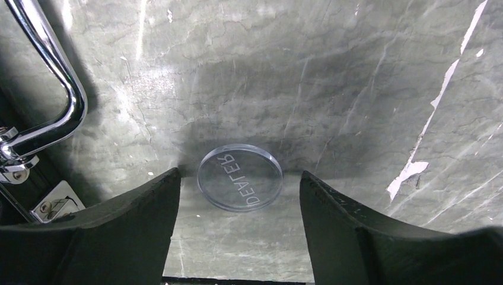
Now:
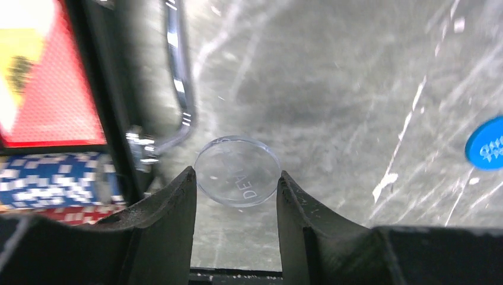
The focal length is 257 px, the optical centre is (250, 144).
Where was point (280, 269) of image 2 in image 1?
[266, 278]
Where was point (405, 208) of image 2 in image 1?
[438, 207]
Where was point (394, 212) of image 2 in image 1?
[421, 212]
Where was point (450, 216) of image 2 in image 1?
out of view
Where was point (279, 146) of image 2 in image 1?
[233, 129]
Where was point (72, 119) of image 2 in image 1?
out of view
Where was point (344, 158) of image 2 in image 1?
[340, 142]
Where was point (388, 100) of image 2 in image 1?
[414, 39]
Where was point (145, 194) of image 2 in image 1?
[28, 213]
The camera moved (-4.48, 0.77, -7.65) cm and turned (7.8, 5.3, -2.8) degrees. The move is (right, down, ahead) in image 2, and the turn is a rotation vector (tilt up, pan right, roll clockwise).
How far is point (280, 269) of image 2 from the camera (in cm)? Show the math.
Match in image 1: (266, 278)
Lens distortion: small
Without the rotation = (266, 278) rotated by (-7.8, -5.3, 2.8) degrees = (234, 326)
Shift in y = 326 - 269 = 57 px
Pixels from centre = 326 - 144 = 182 px
Depth = (focal length * move down - pixels from centre * move ahead) / shift = (257 * 0.77 - 182 * (-7.65)) / 57 = (197.89 - (-1392.3)) / 57 = 1590.19 / 57 = 27.9 cm
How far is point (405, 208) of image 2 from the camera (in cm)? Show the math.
Match in image 1: (438, 207)
Lens distortion: small
Without the rotation = (438, 207) rotated by (-7.8, -5.3, 2.8) degrees = (407, 249)
Shift in y = 249 - 208 = 41 px
Pixels from centre = 249 - 144 = 105 px
Depth = (focal length * move down - pixels from centre * move ahead) / shift = (257 * 0.77 - 105 * (-7.65)) / 41 = (197.89 - (-803.25)) / 41 = 1001.14 / 41 = 24.4 cm
